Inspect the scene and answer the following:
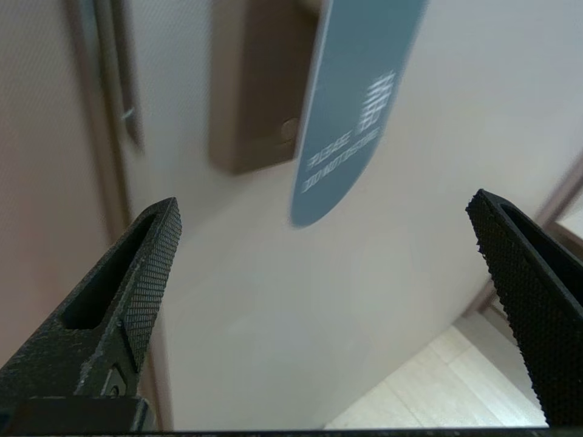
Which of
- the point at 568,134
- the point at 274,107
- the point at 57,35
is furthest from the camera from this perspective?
the point at 568,134

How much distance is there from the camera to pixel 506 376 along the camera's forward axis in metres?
1.010

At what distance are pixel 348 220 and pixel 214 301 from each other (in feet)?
0.470

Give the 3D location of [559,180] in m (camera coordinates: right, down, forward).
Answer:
(0.548, -0.078, 0.806)

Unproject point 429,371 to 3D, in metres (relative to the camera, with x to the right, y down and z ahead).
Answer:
(0.352, 0.394, 1.006)

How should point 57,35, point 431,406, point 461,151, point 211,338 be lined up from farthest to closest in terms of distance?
point 431,406 → point 461,151 → point 211,338 → point 57,35

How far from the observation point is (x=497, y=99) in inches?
15.91

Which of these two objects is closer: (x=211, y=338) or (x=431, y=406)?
(x=211, y=338)

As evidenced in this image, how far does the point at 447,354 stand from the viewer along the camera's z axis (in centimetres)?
104.1

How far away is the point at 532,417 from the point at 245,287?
974 mm

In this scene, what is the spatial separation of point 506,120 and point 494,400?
806mm

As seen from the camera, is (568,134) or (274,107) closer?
(274,107)

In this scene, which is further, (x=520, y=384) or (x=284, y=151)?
(x=520, y=384)

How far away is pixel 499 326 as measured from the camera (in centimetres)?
108.8

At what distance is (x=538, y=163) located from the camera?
2.122 feet

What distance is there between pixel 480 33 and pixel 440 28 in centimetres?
5.6

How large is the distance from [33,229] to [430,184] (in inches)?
14.78

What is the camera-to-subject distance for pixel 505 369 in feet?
3.351

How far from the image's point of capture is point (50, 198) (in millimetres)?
205

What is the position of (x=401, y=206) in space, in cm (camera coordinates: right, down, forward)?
(11.9, -1.3, 43.1)

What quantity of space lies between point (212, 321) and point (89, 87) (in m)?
0.220

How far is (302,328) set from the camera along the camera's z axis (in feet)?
1.539

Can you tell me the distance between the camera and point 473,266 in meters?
0.809
